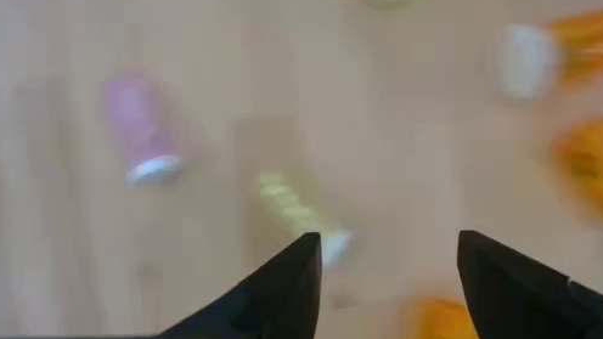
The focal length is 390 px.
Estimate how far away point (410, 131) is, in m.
0.259
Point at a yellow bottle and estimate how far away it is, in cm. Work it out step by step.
Location: (297, 214)
Endpoints: (261, 176), (342, 254)
Span in pixels = √((342 − 261)² + (254 − 176)²) = 112 px
Physical span ≈ 7.4 cm
Distance = focal length × physical span ÷ span in pixels = 390 × 7.4 ÷ 112 = 25.8 cm
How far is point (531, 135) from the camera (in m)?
0.263
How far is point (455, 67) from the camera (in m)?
0.259
